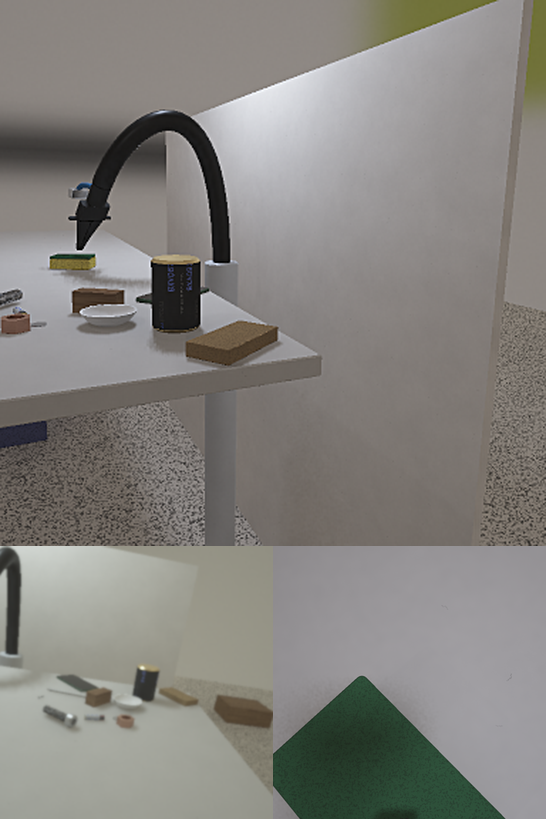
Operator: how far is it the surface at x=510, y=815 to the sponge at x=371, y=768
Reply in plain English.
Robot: A string stretched from the surface at x=510, y=815 to the sponge at x=371, y=768 would measure 8.0 cm.
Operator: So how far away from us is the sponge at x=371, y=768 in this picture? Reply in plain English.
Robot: In camera coordinates, the sponge at x=371, y=768 has a depth of 14.2 cm.
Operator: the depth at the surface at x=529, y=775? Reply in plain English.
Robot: Looking through the camera, the surface at x=529, y=775 is about 16.6 cm away.
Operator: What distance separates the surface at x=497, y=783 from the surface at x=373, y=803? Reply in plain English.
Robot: From the surface at x=497, y=783 to the surface at x=373, y=803 it is 6.9 cm.
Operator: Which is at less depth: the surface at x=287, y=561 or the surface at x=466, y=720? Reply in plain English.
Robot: Between the surface at x=466, y=720 and the surface at x=287, y=561, the nearer to the camera turns out to be the surface at x=466, y=720.
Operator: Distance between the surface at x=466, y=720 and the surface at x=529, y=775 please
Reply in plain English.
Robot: Taking depth into account, the surface at x=466, y=720 and the surface at x=529, y=775 are 4.5 cm apart.
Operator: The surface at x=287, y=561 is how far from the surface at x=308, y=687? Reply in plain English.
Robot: The estimated distance from the surface at x=287, y=561 to the surface at x=308, y=687 is 9.2 cm.
